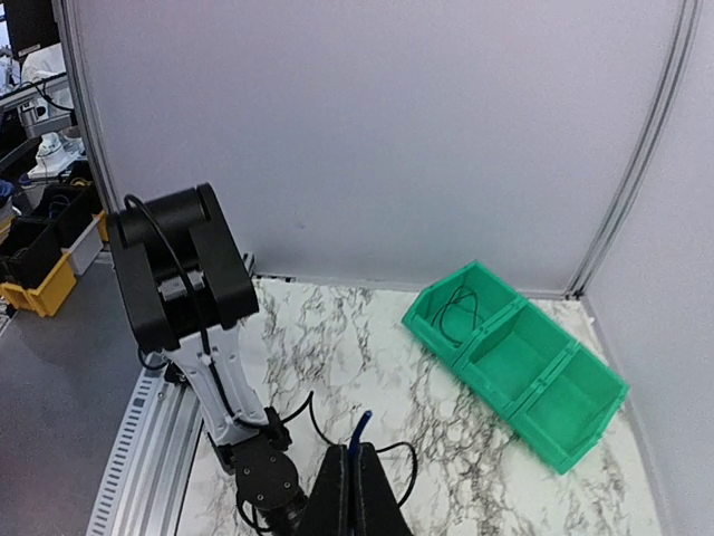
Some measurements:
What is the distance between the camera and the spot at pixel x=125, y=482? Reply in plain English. I'd estimate 41.0 cm.
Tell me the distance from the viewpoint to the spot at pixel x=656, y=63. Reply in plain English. It's 45.8 cm away.
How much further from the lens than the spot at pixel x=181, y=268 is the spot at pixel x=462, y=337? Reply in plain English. The spot at pixel x=462, y=337 is farther by 37.4 cm.
